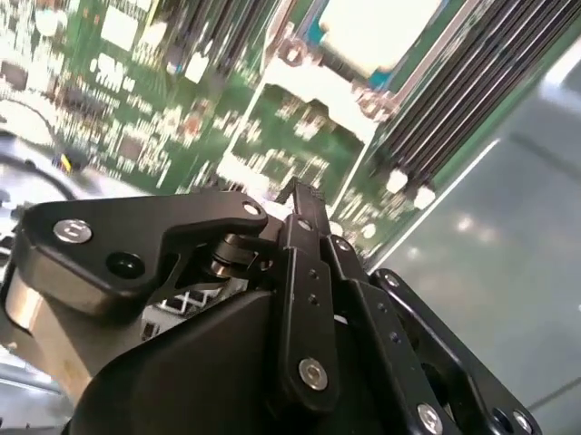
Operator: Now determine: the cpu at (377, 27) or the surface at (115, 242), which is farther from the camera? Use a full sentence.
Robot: Out of the cpu at (377, 27) and the surface at (115, 242), the one further from the camera is the cpu at (377, 27).
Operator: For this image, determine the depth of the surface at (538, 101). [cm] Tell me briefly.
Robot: The surface at (538, 101) is at a depth of 17.6 centimetres.
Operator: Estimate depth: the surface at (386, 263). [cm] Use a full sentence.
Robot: In camera coordinates, the surface at (386, 263) has a depth of 22.9 centimetres.
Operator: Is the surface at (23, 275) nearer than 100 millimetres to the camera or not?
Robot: yes
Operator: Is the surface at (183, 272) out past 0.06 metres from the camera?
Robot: yes
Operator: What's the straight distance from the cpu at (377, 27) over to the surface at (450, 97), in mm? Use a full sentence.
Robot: The real-world distance between the cpu at (377, 27) and the surface at (450, 97) is approximately 54 millimetres.
